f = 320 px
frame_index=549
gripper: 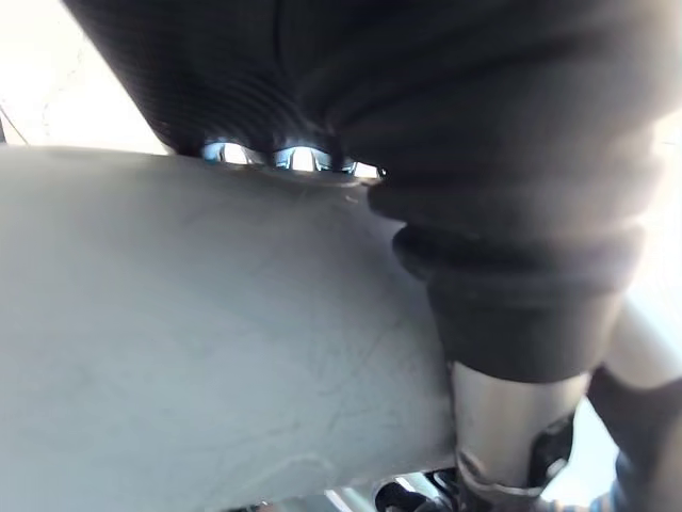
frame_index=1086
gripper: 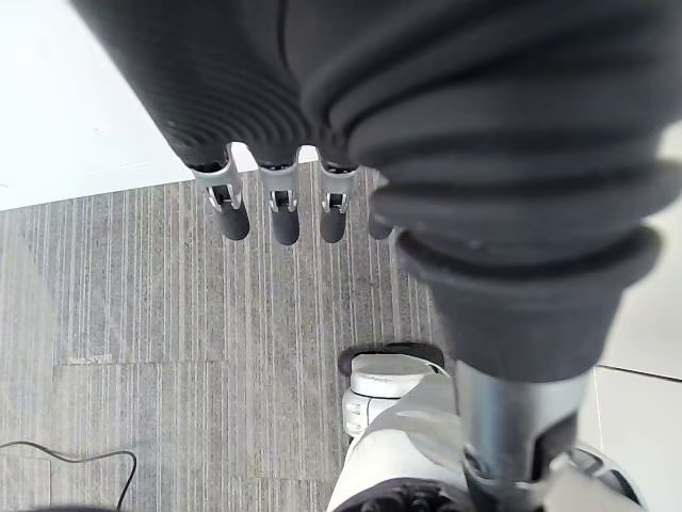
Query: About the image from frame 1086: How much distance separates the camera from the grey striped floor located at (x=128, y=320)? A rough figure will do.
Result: 67 cm
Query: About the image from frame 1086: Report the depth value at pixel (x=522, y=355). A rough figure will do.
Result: 7 cm
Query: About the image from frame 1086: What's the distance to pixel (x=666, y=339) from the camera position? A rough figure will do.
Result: 32 cm
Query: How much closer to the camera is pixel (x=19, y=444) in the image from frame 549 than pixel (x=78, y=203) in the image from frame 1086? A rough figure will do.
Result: 67 cm
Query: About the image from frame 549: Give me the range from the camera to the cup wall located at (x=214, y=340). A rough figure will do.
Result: 7 cm
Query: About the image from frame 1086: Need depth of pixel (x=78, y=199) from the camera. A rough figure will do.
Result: 73 cm
